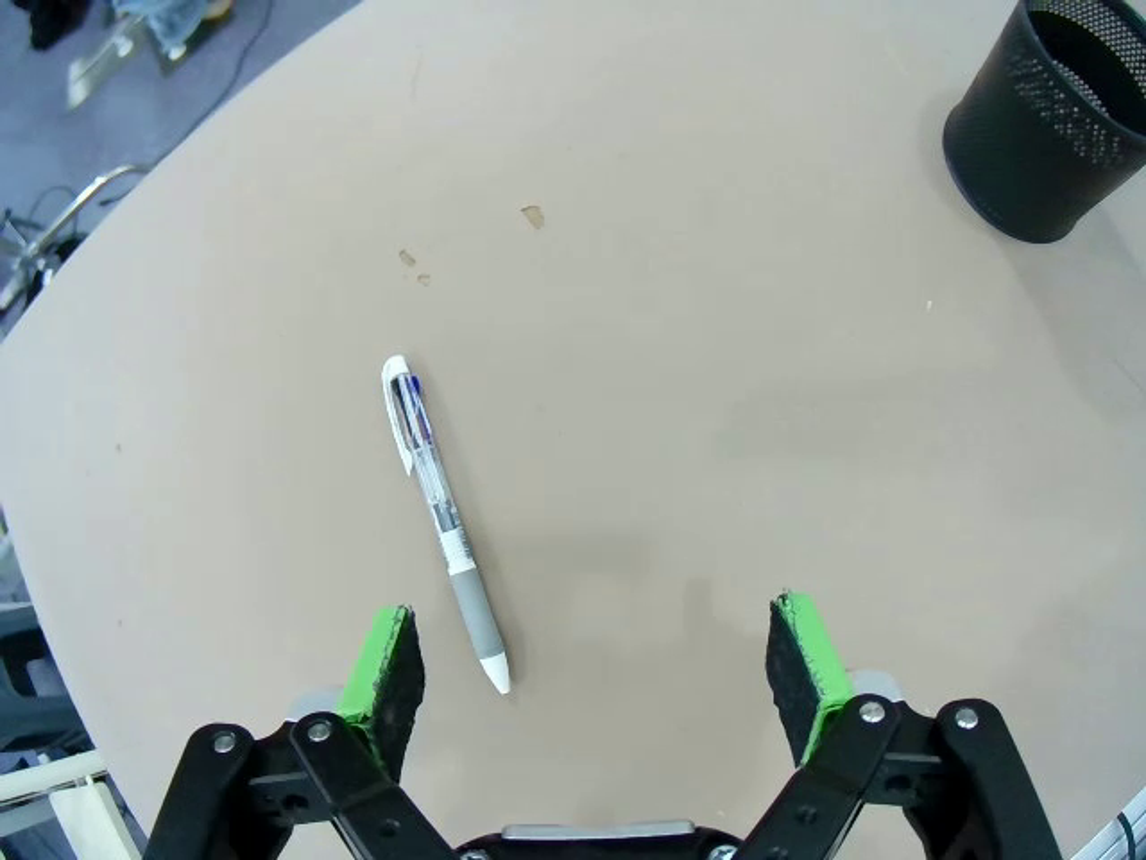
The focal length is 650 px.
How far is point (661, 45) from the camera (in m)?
0.26
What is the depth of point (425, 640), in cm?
24.9
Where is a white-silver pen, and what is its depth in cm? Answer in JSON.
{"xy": [443, 520], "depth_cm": 24.6}
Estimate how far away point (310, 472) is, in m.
0.26
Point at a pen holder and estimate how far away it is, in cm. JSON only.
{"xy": [1048, 117], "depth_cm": 16.0}
